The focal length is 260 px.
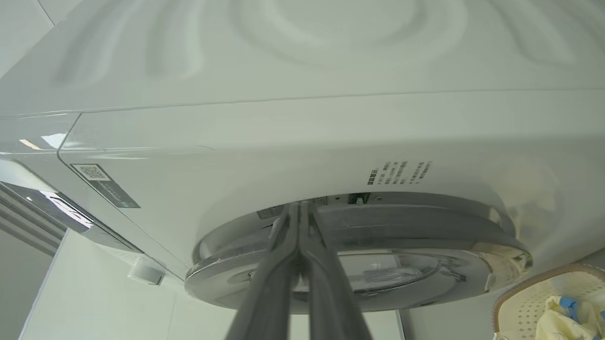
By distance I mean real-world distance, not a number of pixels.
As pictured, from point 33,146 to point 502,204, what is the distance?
15.12 inches

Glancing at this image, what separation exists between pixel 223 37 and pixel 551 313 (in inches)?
24.86

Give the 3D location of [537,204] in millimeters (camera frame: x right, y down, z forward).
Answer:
(226, 34, 249)

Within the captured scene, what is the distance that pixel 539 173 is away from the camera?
20.4 cm

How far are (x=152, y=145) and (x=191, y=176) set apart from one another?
0.127 ft

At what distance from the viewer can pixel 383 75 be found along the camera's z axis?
0.21 metres

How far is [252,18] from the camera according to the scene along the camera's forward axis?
25.5 cm

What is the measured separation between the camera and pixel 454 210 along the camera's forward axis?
9.29 inches

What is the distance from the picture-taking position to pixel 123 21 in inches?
9.67

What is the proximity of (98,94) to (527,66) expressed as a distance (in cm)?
35.4

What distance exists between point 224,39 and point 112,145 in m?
0.13

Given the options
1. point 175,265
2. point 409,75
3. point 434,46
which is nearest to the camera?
point 409,75

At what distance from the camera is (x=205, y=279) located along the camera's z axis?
29.7 centimetres

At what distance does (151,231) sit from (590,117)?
408 mm

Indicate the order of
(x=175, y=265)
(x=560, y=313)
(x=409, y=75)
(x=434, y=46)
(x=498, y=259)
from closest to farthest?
1. (x=409, y=75)
2. (x=434, y=46)
3. (x=498, y=259)
4. (x=175, y=265)
5. (x=560, y=313)

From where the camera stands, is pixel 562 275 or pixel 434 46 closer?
pixel 434 46

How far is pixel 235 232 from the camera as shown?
0.898ft

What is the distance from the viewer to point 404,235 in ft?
0.71

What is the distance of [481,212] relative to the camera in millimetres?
257

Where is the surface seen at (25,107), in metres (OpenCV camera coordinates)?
(-0.207, -0.047, 0.189)

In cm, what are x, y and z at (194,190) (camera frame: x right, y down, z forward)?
(-9.1, 1.7, 22.1)

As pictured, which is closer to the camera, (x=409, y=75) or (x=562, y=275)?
(x=409, y=75)
